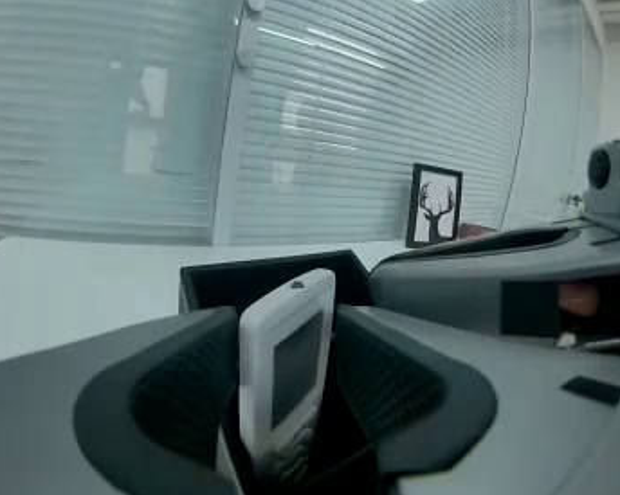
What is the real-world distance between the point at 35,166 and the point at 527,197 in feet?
4.65

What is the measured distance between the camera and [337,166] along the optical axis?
54.9 cm

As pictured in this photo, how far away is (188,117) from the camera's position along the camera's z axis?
0.38m

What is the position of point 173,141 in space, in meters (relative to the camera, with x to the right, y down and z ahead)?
(-0.222, -0.165, 0.383)

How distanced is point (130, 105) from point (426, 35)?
0.67m

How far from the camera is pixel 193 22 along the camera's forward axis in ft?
0.99

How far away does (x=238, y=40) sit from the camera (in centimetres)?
33.7

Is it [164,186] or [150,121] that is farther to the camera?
[164,186]

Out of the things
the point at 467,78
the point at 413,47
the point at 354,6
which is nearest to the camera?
the point at 354,6

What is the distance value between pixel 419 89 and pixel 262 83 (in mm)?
399

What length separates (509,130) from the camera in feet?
2.69

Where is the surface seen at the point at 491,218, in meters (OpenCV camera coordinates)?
(0.694, -0.078, 0.960)

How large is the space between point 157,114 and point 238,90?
13.9 centimetres

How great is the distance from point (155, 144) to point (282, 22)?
0.31 metres

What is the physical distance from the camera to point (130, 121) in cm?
33.5

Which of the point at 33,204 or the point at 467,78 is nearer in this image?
the point at 33,204

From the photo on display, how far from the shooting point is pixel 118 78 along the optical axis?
29.4 cm

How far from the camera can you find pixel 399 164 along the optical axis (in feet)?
2.06

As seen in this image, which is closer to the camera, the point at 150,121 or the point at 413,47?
the point at 150,121

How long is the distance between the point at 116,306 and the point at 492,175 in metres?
1.10

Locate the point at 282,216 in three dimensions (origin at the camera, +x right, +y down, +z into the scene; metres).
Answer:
(-0.055, -0.060, 0.541)

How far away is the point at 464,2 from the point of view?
51.4 centimetres

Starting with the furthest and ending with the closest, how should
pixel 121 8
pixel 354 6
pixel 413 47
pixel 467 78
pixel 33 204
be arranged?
pixel 467 78
pixel 413 47
pixel 354 6
pixel 33 204
pixel 121 8
